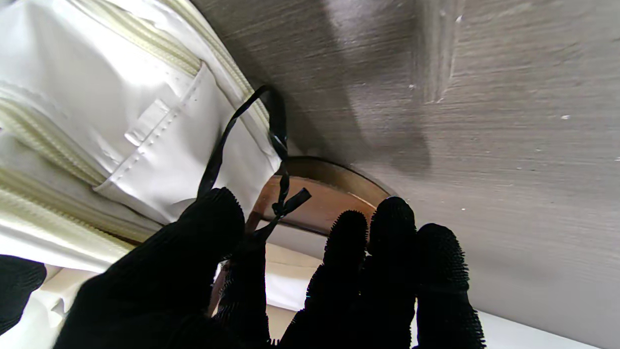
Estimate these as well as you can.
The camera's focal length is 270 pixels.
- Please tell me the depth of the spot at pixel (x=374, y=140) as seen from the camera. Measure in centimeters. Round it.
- around 13 cm
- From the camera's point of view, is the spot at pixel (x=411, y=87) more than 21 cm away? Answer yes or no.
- no
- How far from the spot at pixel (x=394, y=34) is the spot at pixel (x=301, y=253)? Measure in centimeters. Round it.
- around 44 cm
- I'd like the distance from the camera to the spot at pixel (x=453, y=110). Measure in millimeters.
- around 97 mm
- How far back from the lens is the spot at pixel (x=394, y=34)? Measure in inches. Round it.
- around 3 in
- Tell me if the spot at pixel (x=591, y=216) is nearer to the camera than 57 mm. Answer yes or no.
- no
